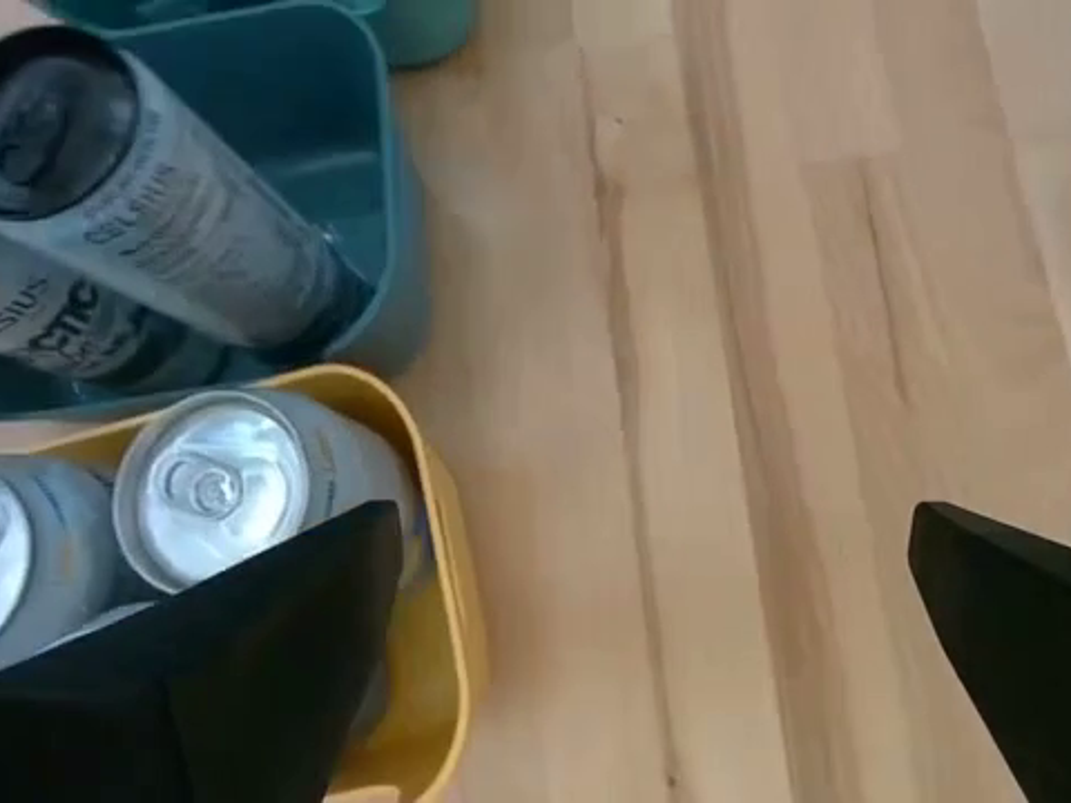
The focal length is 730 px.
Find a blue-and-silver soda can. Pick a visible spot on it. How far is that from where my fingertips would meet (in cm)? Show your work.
Where the fingertips would meet: pixel (673, 535), depth: about 11.0 cm
Blue-and-silver soda can: pixel (81, 159), depth: about 17.9 cm
Forward = object depth - fingertip depth = 17.9 - 11.0 = 6.9 cm
Right of the fingertips: about -14.1 cm
Down from the fingertips: about -8.1 cm
Total distance = sqrt(forward^2 + right^2 + down^2) = sqrt(6.9^2 + (-14.1)^2 + (-8.1)^2) = 17.7 cm
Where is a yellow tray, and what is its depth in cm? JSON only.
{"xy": [404, 759], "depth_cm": 27.8}
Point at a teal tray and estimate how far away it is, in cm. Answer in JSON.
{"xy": [304, 123], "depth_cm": 32.7}
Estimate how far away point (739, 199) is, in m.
0.326
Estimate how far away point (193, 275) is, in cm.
21.6
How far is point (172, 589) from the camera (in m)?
0.187
